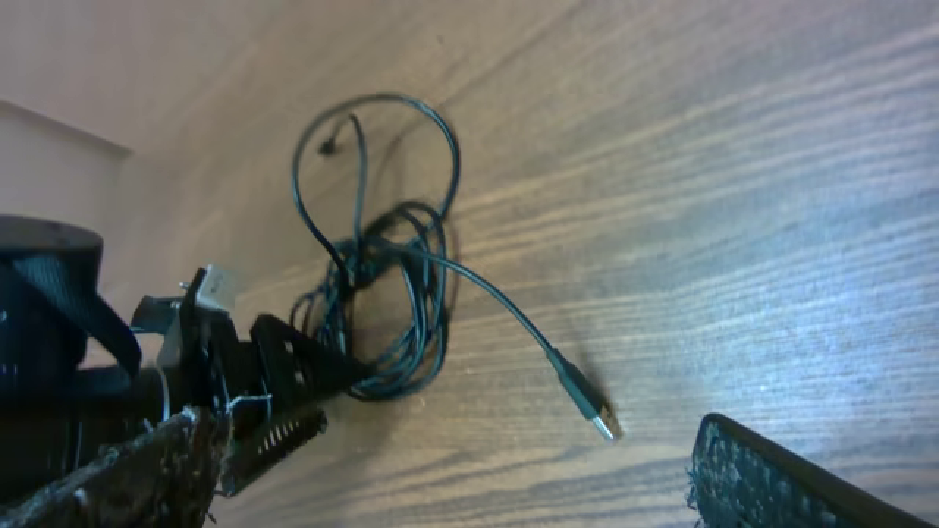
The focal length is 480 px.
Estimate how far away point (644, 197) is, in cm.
25.4
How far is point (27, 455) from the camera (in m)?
0.197
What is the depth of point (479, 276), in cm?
31.0
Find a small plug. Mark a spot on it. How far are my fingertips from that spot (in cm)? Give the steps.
Where the fingertips would meet: pixel (464, 436), depth ~ 9.5 cm
Small plug: pixel (589, 398), depth ~ 24.1 cm
Forward = object depth - fingertip depth = 24.1 - 9.5 = 14.6 cm
Right of the fingertips ~ 6.3 cm
Down from the fingertips ~ 3.4 cm
Straight-line distance = sqrt(forward**2 + right**2 + down**2) = sqrt(14.6**2 + 6.3**2 + 3.4**2) = 16.3 cm
